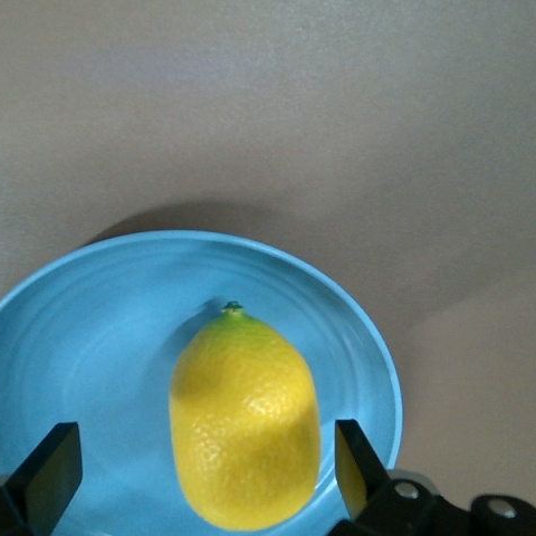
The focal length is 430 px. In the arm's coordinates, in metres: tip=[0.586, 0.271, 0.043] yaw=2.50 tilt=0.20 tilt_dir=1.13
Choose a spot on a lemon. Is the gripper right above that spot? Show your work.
Lemon: pixel (245, 419)
Spot straight below the gripper: (208, 427)
Offset right in the picture: about 0.014 m
Offset up in the picture: about 0.008 m
Picture right, in the arm's axes = (cos(yaw), sin(yaw)) = (cos(2.50), sin(2.50)) = (-0.801, 0.598)
Picture up, in the arm's axes = (-sin(yaw), cos(yaw)) = (-0.598, -0.801)
Move = offset right * picture right + offset up * picture up = 0.014 * (-0.801, 0.598) + 0.008 * (-0.598, -0.801) = (-0.016, 0.002) m
New position = tip + move = (0.586, 0.271) + (-0.016, 0.002) = (0.570, 0.273) m
Distance to move = sqrt((-0.016)^2 + 0.002^2) = 0.016 m
Lined up (within 0.02 m)? 0.016 < 0.02, so yes
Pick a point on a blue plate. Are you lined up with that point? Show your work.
Blue plate: pixel (45, 359)
Spot straight below the gripper: (208, 427)
Offset right in the picture: about -0.077 m
Offset up in the picture: about 0.006 m
Picture right, in the arm's axes = (cos(yaw), sin(yaw)) = (cos(2.50), sin(2.50)) = (-0.801, 0.598)
Picture up, in the arm's axes = (-sin(yaw), cos(yaw)) = (-0.598, -0.801)
Move = offset right * picture right + offset up * picture up = -0.077 * (-0.801, 0.598) + 0.006 * (-0.598, -0.801) = (0.058, -0.051) m
New position = tip + move = (0.586, 0.271) + (0.058, -0.051) = (0.644, 0.220) m
Distance to move = sqrt(0.058^2 + (-0.051)^2) = 0.077 m
Lined up (within 0.02 m)? 0.077 >= 0.02, so no
